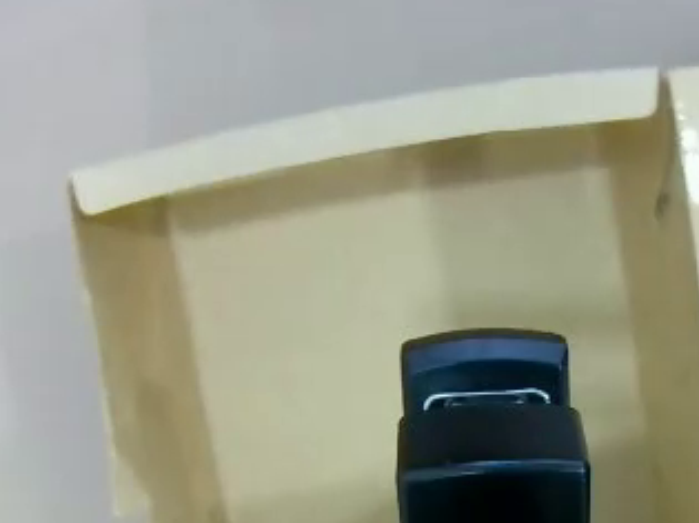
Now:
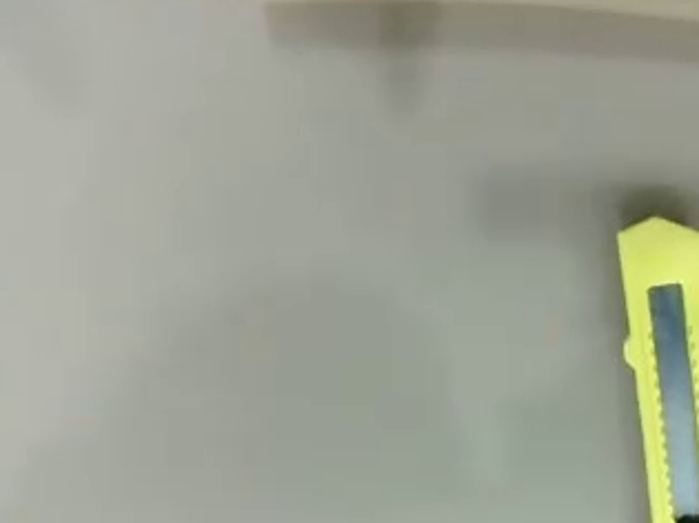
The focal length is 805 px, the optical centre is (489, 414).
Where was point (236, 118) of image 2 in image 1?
out of view
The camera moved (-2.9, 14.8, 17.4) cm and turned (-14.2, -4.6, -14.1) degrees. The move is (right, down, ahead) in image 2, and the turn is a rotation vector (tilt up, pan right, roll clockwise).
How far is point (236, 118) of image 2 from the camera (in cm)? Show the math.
Match in image 1: out of view, so can't triangulate
Depth by eye ~ 20.7 cm
